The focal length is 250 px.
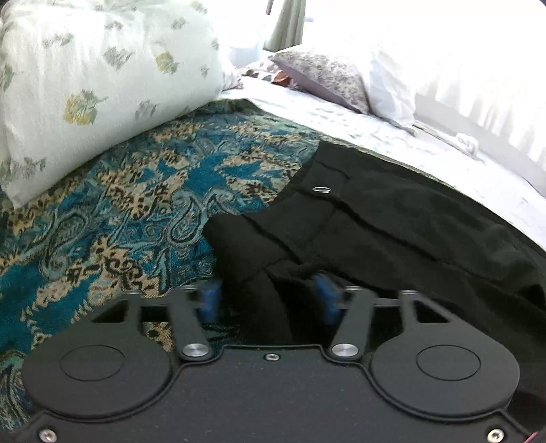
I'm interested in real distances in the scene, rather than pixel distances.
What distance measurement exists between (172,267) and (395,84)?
0.918 m

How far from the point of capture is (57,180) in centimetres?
20.6

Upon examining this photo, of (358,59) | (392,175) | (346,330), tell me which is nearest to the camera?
(346,330)

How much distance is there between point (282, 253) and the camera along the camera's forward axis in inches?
6.71

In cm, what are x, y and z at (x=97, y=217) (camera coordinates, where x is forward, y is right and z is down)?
(18.6, -15.4, 0.3)

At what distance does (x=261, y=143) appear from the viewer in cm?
36.6

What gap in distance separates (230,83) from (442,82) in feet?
4.056

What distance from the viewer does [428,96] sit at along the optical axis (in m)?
1.174

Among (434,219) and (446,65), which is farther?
(446,65)

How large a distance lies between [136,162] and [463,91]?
163.3 centimetres

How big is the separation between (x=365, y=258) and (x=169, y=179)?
20.8cm

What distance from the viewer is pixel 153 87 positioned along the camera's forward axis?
0.301 metres

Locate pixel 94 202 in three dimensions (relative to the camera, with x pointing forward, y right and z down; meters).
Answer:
(0.200, -0.169, -0.012)

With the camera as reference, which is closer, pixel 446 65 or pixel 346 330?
pixel 346 330

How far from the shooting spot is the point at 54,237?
15.4 cm

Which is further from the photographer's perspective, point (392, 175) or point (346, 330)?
point (392, 175)

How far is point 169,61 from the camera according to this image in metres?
0.323

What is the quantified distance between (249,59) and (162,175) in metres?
1.414

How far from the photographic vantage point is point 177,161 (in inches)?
11.38

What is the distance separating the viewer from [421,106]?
1.218m

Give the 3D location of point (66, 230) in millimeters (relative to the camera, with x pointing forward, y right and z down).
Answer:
(164, -175, 13)

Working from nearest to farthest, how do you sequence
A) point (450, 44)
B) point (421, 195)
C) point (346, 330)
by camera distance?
1. point (346, 330)
2. point (421, 195)
3. point (450, 44)

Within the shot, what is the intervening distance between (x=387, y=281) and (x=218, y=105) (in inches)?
17.71
